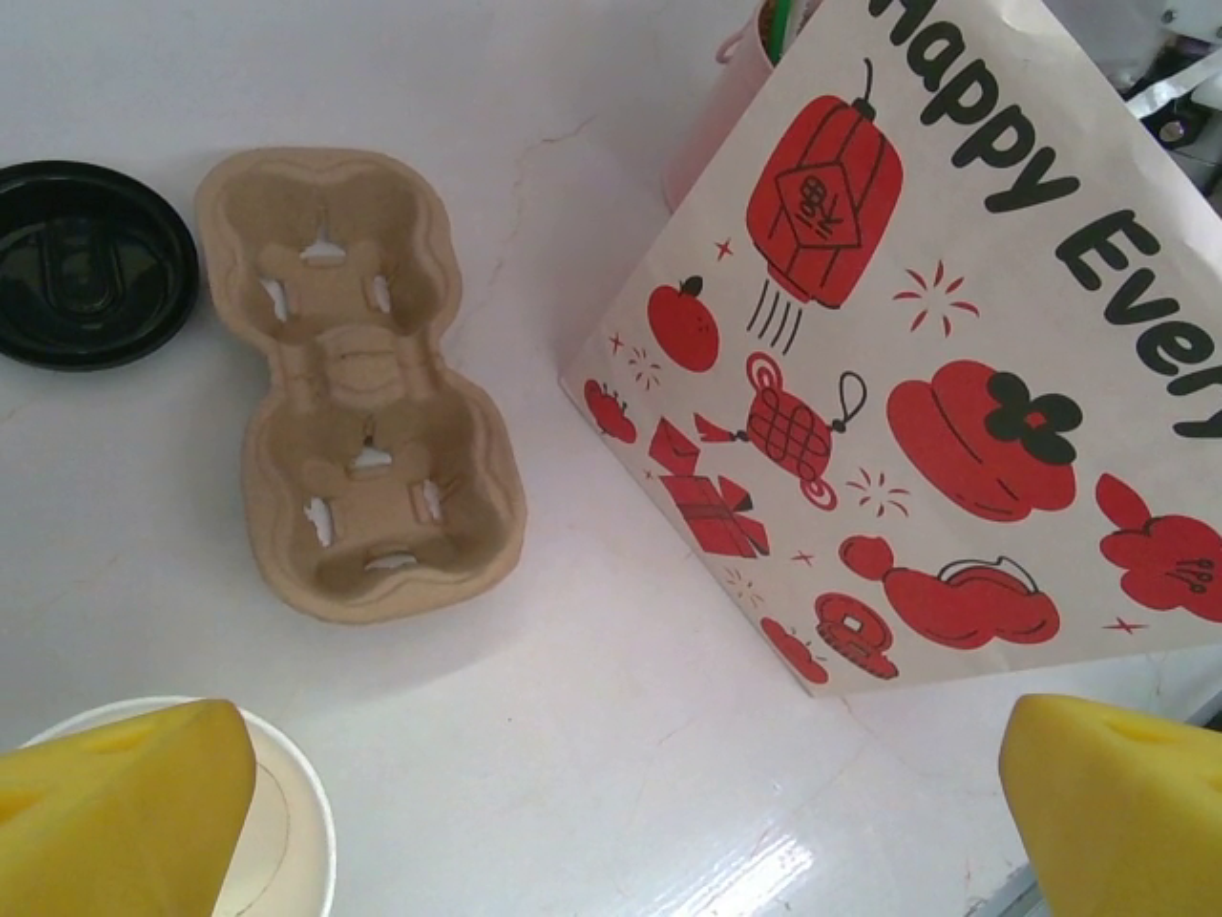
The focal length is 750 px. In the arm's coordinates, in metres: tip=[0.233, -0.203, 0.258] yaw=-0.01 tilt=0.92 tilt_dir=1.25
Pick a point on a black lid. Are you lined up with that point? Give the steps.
Black lid: at (100, 262)
Spot straight below the gripper: (401, 768)
Error right in the image ≈ -0.149 m
Error up in the image ≈ 0.201 m
Image right, in the arm's axes = (cos(yaw), sin(yaw)) = (cos(-0.01), sin(-0.01)) = (1.000, -0.010)
Image up, in the arm's axes = (-sin(yaw), cos(yaw)) = (0.010, 1.000)
Move = error right × image right + error up × image up = -0.149 × (1.000, -0.010) + 0.201 × (0.010, 1.000) = (-0.147, 0.202) m
New position = tip + move = (0.233, -0.203) + (-0.147, 0.202) = (0.086, -0.001) m
Length of the move = √((-0.147)² + 0.202²) = 0.250 m
Lined up (within 0.02 m)? 0.250 ≥ 0.02, so no
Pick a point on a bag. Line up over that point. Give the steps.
Bag: at (909, 358)
Spot straight below the gripper: (401, 768)
Error right in the image ≈ 0.120 m
Error up in the image ≈ 0.114 m
Image right, in the arm's axes = (cos(yaw), sin(yaw)) = (cos(-0.01), sin(-0.01)) = (1.000, -0.010)
Image up, in the arm's axes = (-sin(yaw), cos(yaw)) = (0.010, 1.000)
Move = error right × image right + error up × image up = 0.120 × (1.000, -0.010) + 0.114 × (0.010, 1.000) = (0.121, 0.113) m
New position = tip + move = (0.233, -0.203) + (0.121, 0.113) = (0.354, -0.090) m
Length of the move = √(0.121² + 0.113²) = 0.166 m
Already lined up (within 0.02 m)? 0.166 ≥ 0.02, so no
